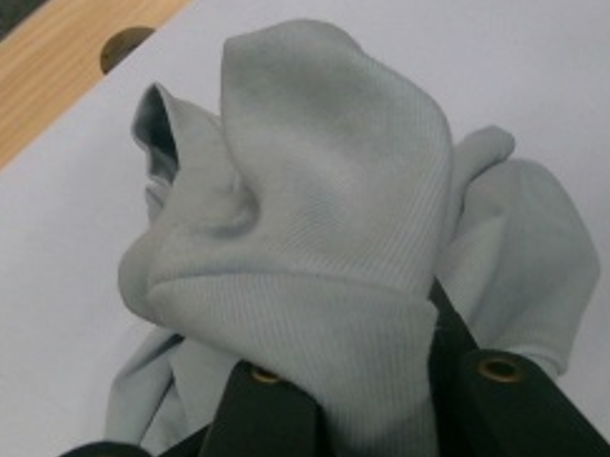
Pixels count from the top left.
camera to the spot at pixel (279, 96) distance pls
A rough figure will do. 4 in
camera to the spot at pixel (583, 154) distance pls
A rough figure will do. 13 in
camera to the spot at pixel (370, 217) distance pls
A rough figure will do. 3 in
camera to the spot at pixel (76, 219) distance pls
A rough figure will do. 12 in
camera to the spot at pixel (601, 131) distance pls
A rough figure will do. 13 in
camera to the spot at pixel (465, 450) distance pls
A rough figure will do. 3 in
